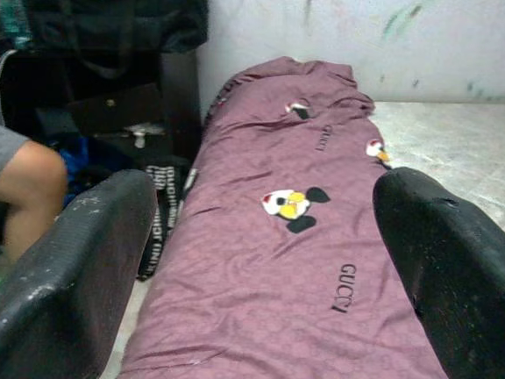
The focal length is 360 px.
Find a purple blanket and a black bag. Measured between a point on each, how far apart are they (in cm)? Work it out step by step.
Purple blanket: pixel (276, 282), depth ≈ 52.5 cm
Black bag: pixel (124, 5), depth ≈ 84.0 cm
Difference in the image plane ≈ 64.7 cm
Depth difference = 84.0 − 52.5 = 31.5 cm
Total distance = √(difference in the image plane² + depth difference²) = √(64.7² + 31.5²) = 72.0 cm
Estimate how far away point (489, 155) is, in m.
0.90
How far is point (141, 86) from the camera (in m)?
0.97
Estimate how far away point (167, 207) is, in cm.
105.9
